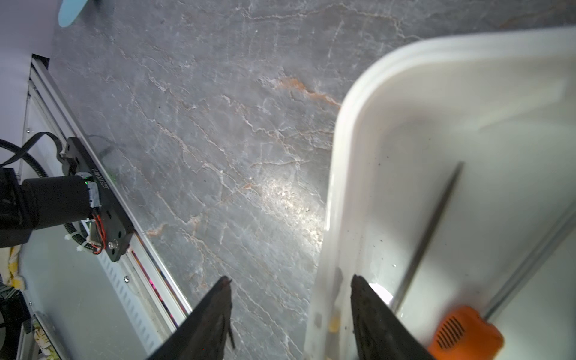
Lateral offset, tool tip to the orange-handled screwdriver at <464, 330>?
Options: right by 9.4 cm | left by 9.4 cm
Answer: right by 9.4 cm
